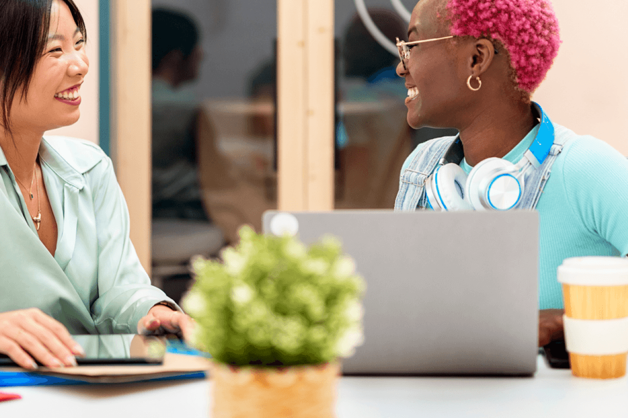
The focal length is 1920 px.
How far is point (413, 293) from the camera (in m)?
2.37
